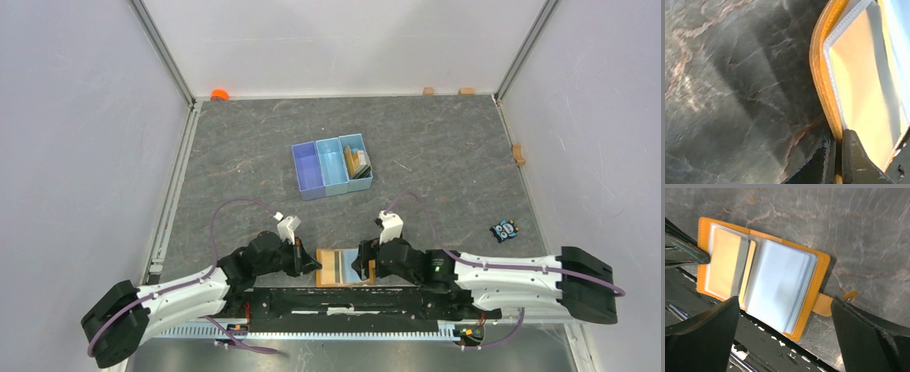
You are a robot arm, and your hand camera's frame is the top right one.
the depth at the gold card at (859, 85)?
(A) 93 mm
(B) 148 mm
(B) 148 mm
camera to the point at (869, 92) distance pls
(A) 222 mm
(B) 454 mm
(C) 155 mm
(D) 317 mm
(C) 155 mm
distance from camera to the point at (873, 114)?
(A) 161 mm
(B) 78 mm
(A) 161 mm
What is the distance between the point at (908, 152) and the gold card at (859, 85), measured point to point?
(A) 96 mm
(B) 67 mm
(A) 96 mm
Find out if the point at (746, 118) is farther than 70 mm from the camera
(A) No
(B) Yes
(B) Yes
